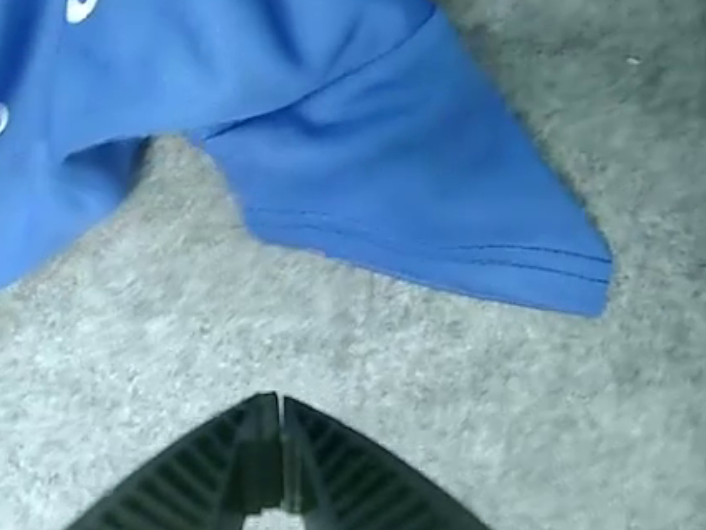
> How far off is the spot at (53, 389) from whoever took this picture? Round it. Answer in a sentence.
The spot at (53, 389) sits 24 centimeters from the camera.
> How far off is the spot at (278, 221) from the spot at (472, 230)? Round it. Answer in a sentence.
As the crow flies, the spot at (472, 230) to the spot at (278, 221) is 5 centimeters.
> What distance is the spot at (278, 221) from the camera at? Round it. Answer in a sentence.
The camera is separated from the spot at (278, 221) by 21 centimeters.
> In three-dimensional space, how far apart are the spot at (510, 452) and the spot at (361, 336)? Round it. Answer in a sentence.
Measured in 3D, the distance from the spot at (510, 452) to the spot at (361, 336) is 6 centimeters.
